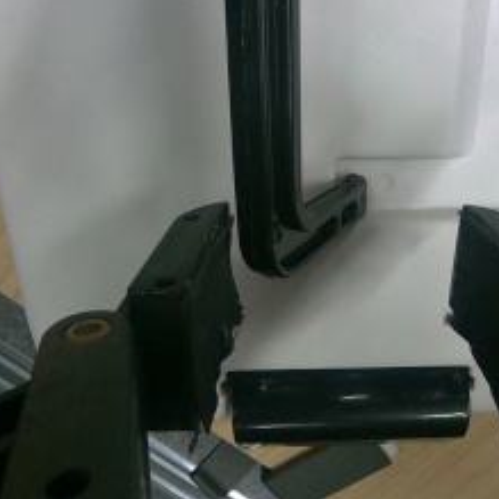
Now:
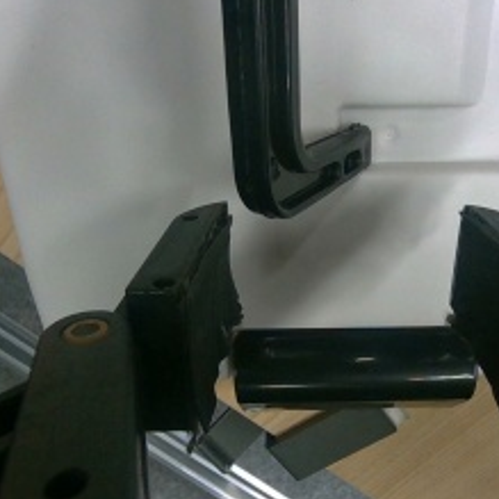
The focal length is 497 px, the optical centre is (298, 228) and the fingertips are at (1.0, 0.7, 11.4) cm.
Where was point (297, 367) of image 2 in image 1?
[293, 407]
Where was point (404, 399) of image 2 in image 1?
[397, 438]
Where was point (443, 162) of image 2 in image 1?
[438, 208]
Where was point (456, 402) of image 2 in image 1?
[449, 439]
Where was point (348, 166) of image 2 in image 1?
[345, 218]
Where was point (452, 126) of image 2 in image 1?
[445, 174]
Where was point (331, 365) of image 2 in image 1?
[326, 405]
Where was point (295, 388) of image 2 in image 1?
[291, 427]
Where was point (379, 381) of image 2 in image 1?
[373, 420]
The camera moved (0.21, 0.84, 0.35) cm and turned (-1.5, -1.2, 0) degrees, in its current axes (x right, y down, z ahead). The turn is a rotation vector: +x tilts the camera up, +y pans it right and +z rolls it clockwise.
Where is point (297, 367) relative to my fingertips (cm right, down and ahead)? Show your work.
In image 1: (293, 407)
Lens distortion: small
Without the rotation = (293, 407) rotated by (1.5, 1.2, 0) degrees = (303, 392)
Parallax in y = 392 - 367 = 25 px
Pixels from centre = 392 - 228 = 164 px
Depth = (focal length × move down - pixels from centre × move ahead) / parallax = (497 × 0.84 - 164 × 0.35) / 25 = (417.48 - 57.4) / 25 = 360.08 / 25 = 14.4 cm
Right of the camera = (x - centre x) × depth / focal length = (297 - 298) × 14.4 / 497 = 0.0 cm
Down from the camera = (y - centre y) × depth / focal length = (367 - 228) × 14.4 / 497 = 4.0 cm
From the fingertips = (right, down, depth) - fingertips = (0.0, 4.0, 14.4) - (1.0, 0.7, 11.4) = (-1.0, 3.3, 3.0) cm
Would the fingertips close on that exact spot? no
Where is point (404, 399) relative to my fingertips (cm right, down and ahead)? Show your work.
In image 1: (397, 438)
Lens distortion: small
Without the rotation = (397, 438) rotated by (1.5, 1.2, 0) degrees = (407, 424)
Parallax in y = 424 - 399 = 25 px
Pixels from centre = 424 - 228 = 196 px
Depth = (focal length × move down - pixels from centre × move ahead) / parallax = (497 × 0.84 - 196 × 0.35) / 25 = (417.48 - 68.6) / 25 = 348.88 / 25 = 14.0 cm
Right of the camera = (x - centre x) × depth / focal length = (404 - 298) × 14.0 / 497 = 3.0 cm
Down from the camera = (y - centre y) × depth / focal length = (399 - 228) × 14.0 / 497 = 4.8 cm
From the fingertips = (right, down, depth) - fingertips = (3.0, 4.8, 14.0) - (1.0, 0.7, 11.4) = (2.0, 4.1, 2.6) cm
Would the fingertips close on that exact spot? no
